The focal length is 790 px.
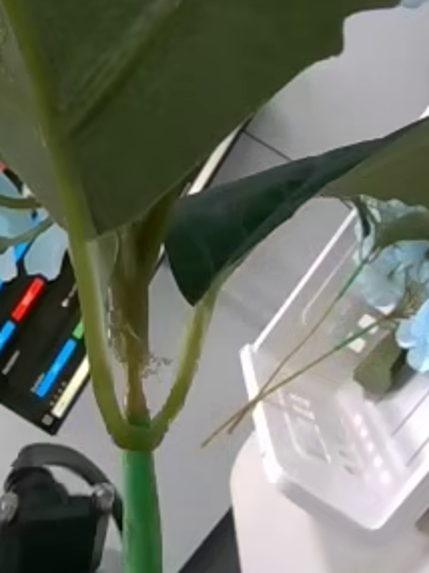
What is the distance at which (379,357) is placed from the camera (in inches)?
31.51

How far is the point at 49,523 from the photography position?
0.145 m

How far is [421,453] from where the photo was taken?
68.0cm

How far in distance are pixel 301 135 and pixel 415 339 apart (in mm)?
1743

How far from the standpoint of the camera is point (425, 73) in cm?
233.7

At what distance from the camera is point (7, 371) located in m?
1.916

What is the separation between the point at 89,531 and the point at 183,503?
272.8 centimetres

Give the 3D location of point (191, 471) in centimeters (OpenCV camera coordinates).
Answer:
(-8.4, 63.3, 274.3)

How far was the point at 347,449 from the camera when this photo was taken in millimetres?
753

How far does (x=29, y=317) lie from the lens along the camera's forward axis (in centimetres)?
194.1

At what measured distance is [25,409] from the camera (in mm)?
1924

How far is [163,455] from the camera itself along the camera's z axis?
2699 mm

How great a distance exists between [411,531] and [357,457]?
105 mm

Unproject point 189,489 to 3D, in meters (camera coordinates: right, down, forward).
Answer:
(-0.091, 0.701, 2.768)

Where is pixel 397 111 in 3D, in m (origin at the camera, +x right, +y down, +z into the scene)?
(0.537, -0.520, 2.361)

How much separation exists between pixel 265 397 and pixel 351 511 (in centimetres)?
15.4
